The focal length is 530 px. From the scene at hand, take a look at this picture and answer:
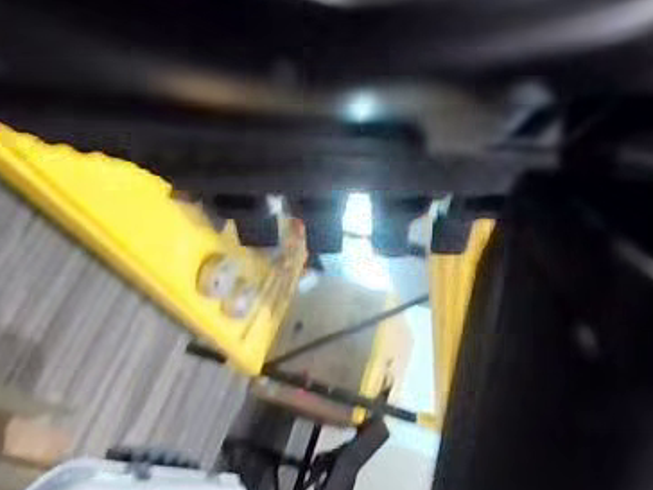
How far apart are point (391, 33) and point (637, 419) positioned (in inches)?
1.60

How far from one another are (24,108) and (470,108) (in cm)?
4.5

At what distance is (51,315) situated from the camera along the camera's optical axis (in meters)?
1.068

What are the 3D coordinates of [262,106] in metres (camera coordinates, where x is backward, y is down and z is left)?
(-0.055, -0.014, 0.006)

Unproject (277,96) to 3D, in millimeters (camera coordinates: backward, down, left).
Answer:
(-54, -14, 5)

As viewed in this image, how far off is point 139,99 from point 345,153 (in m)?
0.022

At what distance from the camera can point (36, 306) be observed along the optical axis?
103.5 cm

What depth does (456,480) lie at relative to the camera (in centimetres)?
6.8

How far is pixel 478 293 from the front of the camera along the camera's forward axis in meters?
0.070

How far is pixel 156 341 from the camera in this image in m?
1.420

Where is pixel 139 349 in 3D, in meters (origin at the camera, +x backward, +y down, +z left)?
(-1.360, 0.257, 0.454)

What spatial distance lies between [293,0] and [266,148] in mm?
19

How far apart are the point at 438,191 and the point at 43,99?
4.7cm

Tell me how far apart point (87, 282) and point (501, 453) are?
3.925ft

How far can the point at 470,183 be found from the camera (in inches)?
2.83

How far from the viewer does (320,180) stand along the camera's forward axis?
0.075m

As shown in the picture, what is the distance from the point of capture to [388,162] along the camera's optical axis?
6.6cm

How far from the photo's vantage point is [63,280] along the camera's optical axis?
3.547 feet
